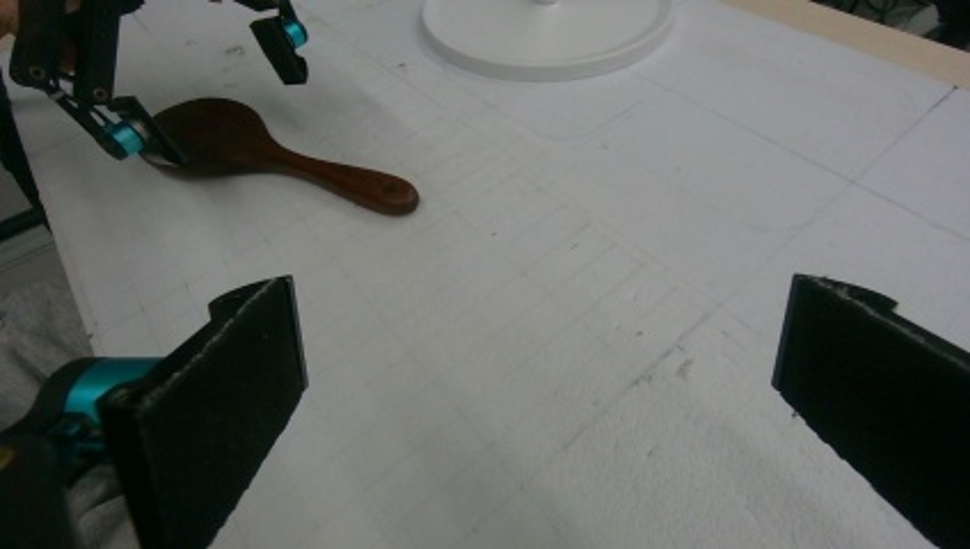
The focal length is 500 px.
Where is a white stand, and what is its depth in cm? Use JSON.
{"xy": [536, 40], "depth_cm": 37.5}
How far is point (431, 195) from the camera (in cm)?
29.7
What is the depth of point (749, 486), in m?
0.188
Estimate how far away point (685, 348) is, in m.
0.224
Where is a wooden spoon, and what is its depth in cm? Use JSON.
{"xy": [216, 131], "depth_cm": 33.2}
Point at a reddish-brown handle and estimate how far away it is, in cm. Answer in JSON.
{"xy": [376, 188], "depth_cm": 28.8}
